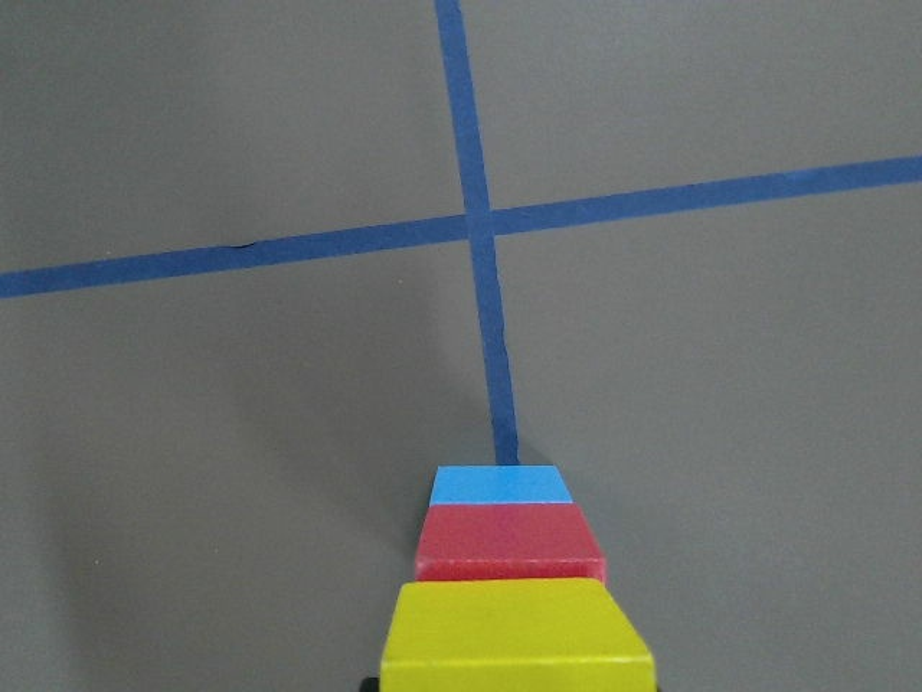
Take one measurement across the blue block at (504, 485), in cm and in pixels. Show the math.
True size ~ 4.8 cm
Edges: (434, 485), (565, 485)
Size in the image = 565 - 434 = 131 px
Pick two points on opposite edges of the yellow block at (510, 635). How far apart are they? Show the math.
True size ~ 5.3 cm
Edges: (389, 635), (638, 635)
Size in the image = 638 - 389 = 249 px
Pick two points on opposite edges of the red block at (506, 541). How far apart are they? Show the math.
True size ~ 5.1 cm
Edges: (420, 541), (597, 542)
Size in the image = sqrt((597 - 420)**2 + (542 - 541)**2) = 177 px
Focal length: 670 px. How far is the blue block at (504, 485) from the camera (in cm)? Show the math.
Depth = focal length * true size / size in the image = 670 * 4.8 / 131 = 24.5 cm
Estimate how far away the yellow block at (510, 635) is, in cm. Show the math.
Depth = focal length * true size / size in the image = 670 * 5.3 / 249 = 14.3 cm
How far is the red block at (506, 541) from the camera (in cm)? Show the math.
Depth = focal length * true size / size in the image = 670 * 5.1 / 177 = 19.3 cm
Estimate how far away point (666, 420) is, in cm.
27.1
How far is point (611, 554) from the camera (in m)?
0.275
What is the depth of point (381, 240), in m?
0.268
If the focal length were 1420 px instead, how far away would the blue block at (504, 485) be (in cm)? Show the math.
Depth = focal length * true size / size in the image = 1420 * 4.8 / 131 = 52.0 cm
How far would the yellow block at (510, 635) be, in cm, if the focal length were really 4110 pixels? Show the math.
Depth = focal length * true size / size in the image = 4110 * 5.3 / 249 = 87.5 cm
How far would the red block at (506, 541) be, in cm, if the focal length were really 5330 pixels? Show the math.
Depth = focal length * true size / size in the image = 5330 * 5.1 / 177 = 153.6 cm
